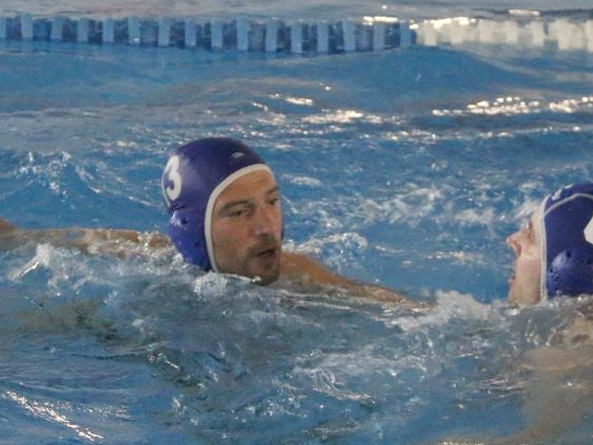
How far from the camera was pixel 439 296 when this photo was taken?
23.5ft

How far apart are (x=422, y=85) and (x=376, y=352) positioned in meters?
6.28

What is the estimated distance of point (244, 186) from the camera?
22.7 ft

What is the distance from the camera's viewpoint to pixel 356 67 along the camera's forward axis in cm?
1332

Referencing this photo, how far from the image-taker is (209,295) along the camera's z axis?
6998 millimetres

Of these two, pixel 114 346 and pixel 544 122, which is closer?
pixel 114 346

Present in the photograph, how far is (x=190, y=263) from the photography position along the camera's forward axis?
7167 millimetres

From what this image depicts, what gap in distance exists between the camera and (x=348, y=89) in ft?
41.6

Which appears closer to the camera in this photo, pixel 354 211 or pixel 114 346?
pixel 114 346

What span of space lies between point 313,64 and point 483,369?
703 cm

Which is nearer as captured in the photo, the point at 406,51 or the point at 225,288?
the point at 225,288

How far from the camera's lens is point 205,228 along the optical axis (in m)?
7.00

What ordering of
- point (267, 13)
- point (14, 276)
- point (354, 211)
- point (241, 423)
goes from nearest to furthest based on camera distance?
point (241, 423), point (14, 276), point (354, 211), point (267, 13)

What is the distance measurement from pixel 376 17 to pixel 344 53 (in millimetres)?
1373

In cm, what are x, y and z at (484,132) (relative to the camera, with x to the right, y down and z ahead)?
(76, -37, 1138)

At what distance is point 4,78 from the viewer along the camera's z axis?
12929 mm

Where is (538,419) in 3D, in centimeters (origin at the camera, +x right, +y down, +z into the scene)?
(53, 43, 609)

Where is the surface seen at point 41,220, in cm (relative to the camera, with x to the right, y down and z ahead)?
(-90, -1, 984)

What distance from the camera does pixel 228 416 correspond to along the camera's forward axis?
618 centimetres

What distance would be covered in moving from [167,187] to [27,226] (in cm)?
271

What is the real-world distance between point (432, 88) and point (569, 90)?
625 millimetres

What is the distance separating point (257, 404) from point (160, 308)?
34.8 inches

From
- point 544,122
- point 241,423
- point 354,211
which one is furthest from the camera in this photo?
point 544,122
